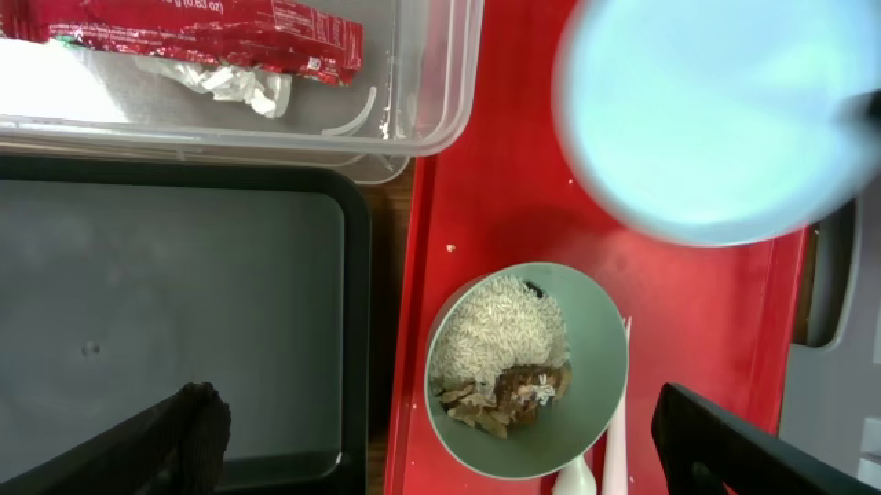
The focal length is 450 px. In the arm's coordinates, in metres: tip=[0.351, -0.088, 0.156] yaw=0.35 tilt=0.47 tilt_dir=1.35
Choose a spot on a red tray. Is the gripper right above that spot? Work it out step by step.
Red tray: at (503, 206)
Going straight down, the gripper lands at: (369, 301)
Offset right in the image: about 0.085 m
Offset up in the image: about 0.048 m
Image right, in the arm's axes = (cos(yaw), sin(yaw)) = (cos(0.35), sin(0.35)) = (0.939, 0.343)
Image up, in the arm's axes = (-sin(yaw), cos(yaw)) = (-0.343, 0.939)
Move = offset right * image right + offset up * image up = 0.085 * (0.939, 0.343) + 0.048 * (-0.343, 0.939) = (0.063, 0.074) m
New position = tip + move = (0.351, -0.088) + (0.063, 0.074) = (0.414, -0.014) m
Length of the move = sqrt(0.063^2 + 0.074^2) = 0.097 m
Lined up (within 0.02 m)? 0.097 >= 0.02, so no
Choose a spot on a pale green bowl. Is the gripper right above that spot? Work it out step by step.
Pale green bowl: at (540, 447)
Going straight down, the gripper lands at: (369, 301)
Offset right in the image: about 0.100 m
Offset up in the image: about -0.092 m
Image right, in the arm's axes = (cos(yaw), sin(yaw)) = (cos(0.35), sin(0.35)) = (0.939, 0.343)
Image up, in the arm's axes = (-sin(yaw), cos(yaw)) = (-0.343, 0.939)
Move = offset right * image right + offset up * image up = 0.100 * (0.939, 0.343) + (-0.092) * (-0.343, 0.939) = (0.125, -0.052) m
New position = tip + move = (0.351, -0.088) + (0.125, -0.052) = (0.476, -0.140) m
Length of the move = sqrt(0.125^2 + (-0.052)^2) = 0.135 m
Lined up (within 0.02 m)? 0.135 >= 0.02, so no
